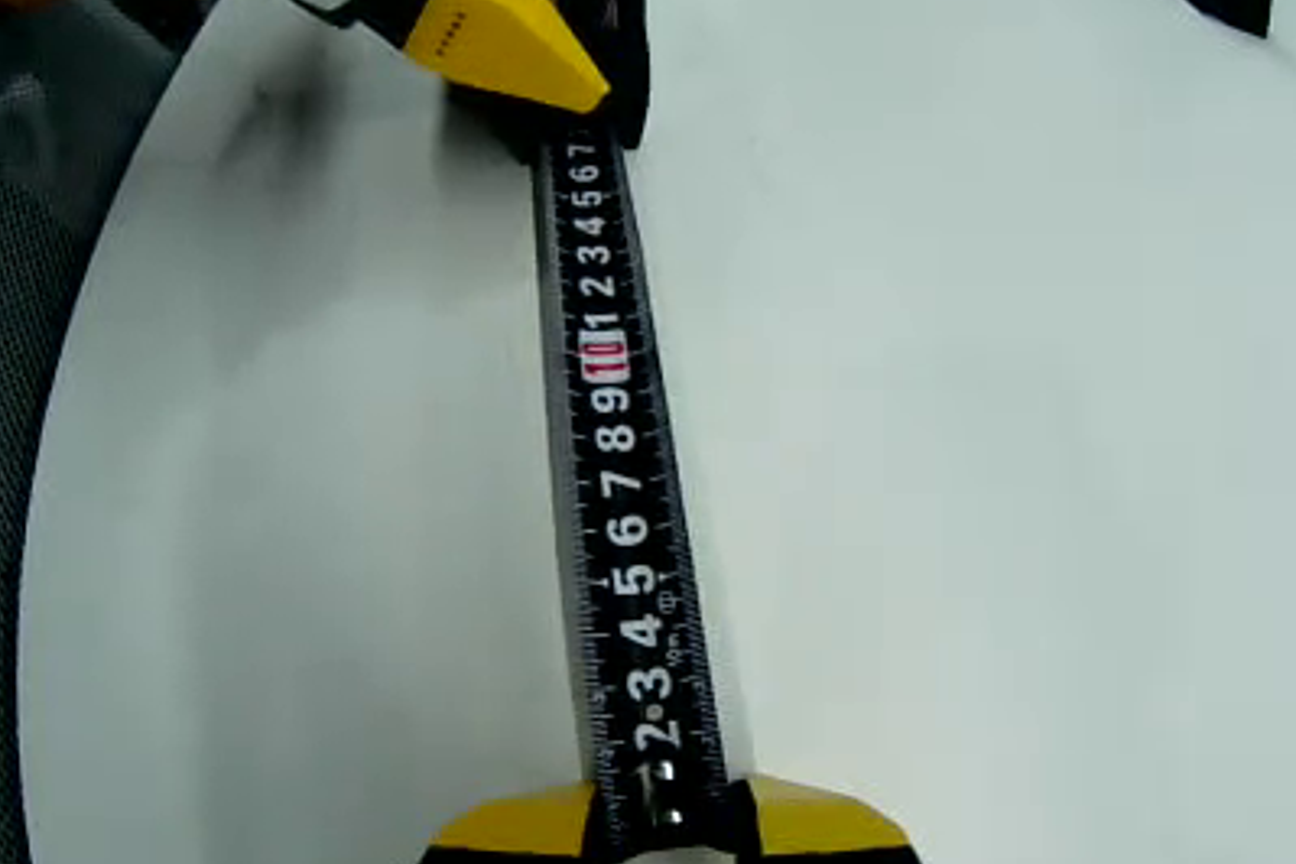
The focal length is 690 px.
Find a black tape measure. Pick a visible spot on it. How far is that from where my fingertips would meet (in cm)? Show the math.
Where the fingertips would meet: pixel (672, 776), depth ≈ 12.5 cm
Black tape measure: pixel (635, 612), depth ≈ 12.5 cm
Ahead = object depth − fingertip depth = 12.5 − 12.5 = 0.0 cm
Right of the fingertips ≈ -0.7 cm
Down from the fingertips ≈ -3.4 cm
Distance = √(ahead² + right² + down²) = √(0.0² + (-0.7)² + (-3.4)²) = 3.5 cm
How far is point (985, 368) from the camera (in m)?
0.156
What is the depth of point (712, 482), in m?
0.148
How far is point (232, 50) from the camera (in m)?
0.237
